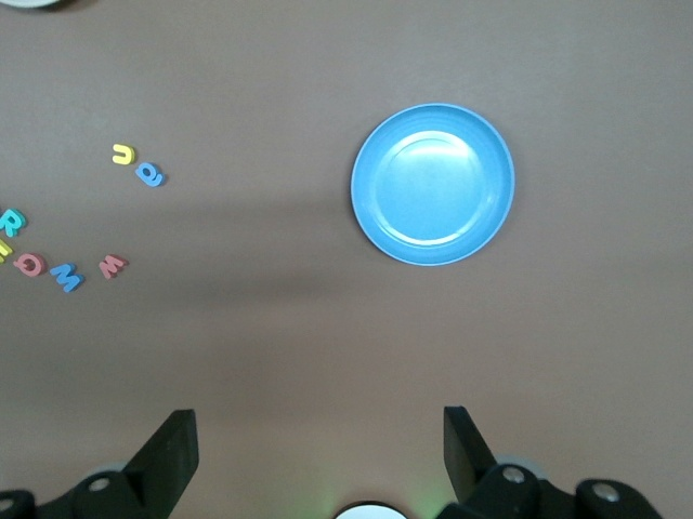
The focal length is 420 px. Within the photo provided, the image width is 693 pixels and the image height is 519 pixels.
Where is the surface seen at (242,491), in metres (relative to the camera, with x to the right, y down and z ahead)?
(-0.173, 0.373, 0.672)

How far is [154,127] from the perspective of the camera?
528 mm

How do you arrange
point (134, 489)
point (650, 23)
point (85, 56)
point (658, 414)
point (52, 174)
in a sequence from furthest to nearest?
point (658, 414)
point (52, 174)
point (85, 56)
point (650, 23)
point (134, 489)

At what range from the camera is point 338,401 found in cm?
62.2

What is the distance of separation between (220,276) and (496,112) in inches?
16.35

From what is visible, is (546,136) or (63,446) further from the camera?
(63,446)

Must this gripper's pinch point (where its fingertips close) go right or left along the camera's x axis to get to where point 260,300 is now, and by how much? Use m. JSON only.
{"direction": "left", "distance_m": 0.112}

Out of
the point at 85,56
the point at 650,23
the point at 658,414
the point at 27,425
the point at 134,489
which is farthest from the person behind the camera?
the point at 27,425

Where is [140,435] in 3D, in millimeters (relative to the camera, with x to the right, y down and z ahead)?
(-328, 274, 654)

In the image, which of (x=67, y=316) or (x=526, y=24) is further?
(x=67, y=316)

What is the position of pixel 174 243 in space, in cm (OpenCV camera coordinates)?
(-23.7, -2.4, 56.8)

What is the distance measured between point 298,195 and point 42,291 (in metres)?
0.400

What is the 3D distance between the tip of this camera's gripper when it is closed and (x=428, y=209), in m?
0.407

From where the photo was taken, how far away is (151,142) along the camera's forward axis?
0.533 metres

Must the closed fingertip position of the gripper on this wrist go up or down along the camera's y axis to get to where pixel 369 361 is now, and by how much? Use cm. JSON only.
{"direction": "down", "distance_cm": 8.5}

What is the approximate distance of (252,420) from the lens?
63.7 centimetres

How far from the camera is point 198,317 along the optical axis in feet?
1.954

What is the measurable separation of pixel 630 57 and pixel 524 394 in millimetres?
453

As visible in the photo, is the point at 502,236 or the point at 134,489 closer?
the point at 134,489

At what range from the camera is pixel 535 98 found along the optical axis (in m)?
0.499

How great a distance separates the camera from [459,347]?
0.589m

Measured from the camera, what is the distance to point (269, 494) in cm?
67.2

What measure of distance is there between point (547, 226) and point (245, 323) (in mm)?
429

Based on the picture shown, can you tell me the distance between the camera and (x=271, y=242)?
56.2 cm

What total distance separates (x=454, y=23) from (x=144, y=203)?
44.8 cm

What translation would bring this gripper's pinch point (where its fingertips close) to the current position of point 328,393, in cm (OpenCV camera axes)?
(-1.9, 13.5, 45.5)

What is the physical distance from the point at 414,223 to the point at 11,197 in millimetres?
542
